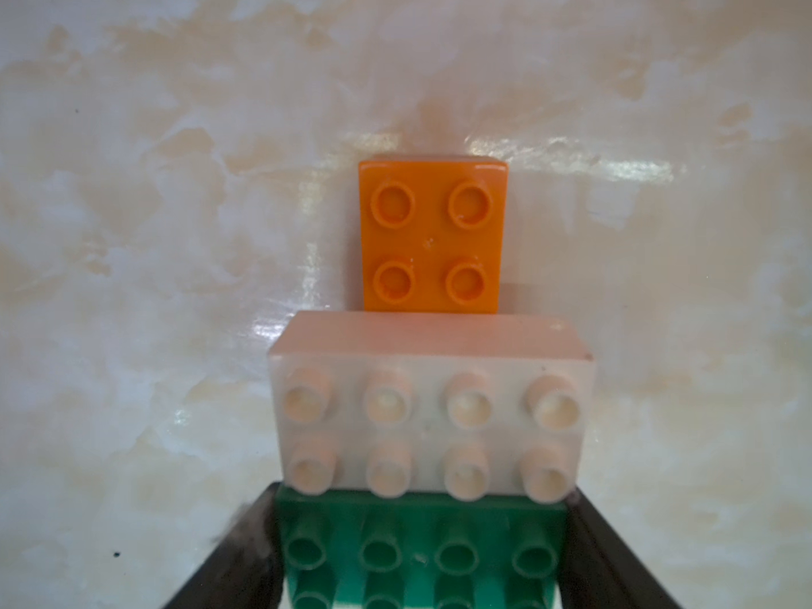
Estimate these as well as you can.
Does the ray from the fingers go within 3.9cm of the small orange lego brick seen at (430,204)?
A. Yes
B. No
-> B
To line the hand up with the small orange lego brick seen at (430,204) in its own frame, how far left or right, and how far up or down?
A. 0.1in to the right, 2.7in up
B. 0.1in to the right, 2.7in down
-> A
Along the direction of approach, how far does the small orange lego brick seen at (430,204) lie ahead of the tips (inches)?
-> 0.4in
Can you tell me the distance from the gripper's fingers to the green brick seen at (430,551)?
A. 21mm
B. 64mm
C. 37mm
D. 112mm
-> A
